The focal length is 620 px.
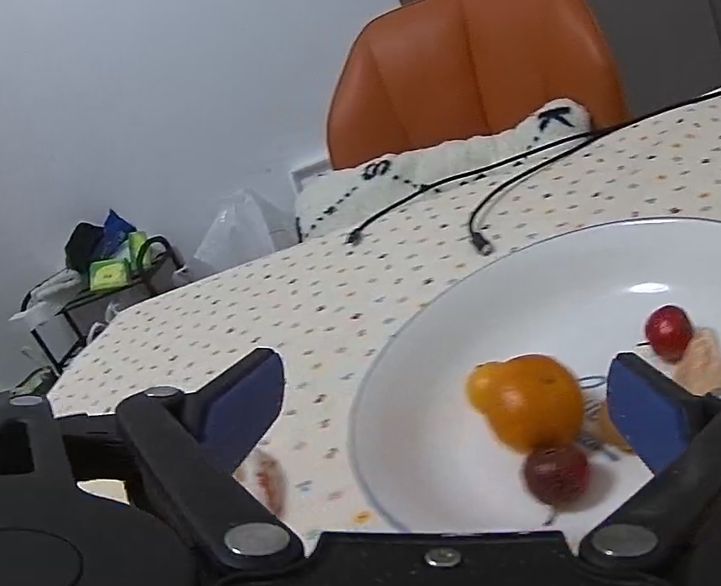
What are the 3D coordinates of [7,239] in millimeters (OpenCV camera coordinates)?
(-1396, -163, 2186)

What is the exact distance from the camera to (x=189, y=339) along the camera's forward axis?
53.8 centimetres

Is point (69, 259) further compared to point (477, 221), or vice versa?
point (69, 259)

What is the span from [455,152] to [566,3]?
0.258 meters

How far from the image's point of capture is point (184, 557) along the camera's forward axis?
0.057 m

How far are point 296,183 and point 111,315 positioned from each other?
30.09 inches

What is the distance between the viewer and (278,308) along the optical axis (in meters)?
0.517

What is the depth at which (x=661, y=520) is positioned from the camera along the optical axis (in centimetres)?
6.0

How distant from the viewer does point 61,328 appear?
7.305 feet

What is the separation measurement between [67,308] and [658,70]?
2.055 metres

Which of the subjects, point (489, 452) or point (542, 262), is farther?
point (542, 262)

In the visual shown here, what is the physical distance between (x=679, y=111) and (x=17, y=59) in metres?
2.087

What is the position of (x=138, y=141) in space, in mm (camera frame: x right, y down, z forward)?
(-731, -469, 1909)

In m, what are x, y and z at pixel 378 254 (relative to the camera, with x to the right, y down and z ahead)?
(0.015, -0.032, 0.523)

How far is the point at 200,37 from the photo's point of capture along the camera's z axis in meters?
1.718

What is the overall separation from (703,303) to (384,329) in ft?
0.678

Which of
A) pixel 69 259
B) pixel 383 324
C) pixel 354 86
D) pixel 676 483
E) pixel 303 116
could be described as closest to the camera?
pixel 676 483

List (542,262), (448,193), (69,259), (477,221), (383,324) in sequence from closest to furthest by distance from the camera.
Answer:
(542,262) < (383,324) < (477,221) < (448,193) < (69,259)

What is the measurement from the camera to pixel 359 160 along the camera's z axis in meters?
0.963

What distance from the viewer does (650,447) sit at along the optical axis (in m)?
0.103

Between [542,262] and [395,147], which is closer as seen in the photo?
[542,262]

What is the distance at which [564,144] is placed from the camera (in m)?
0.559

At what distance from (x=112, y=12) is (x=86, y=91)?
0.280 metres
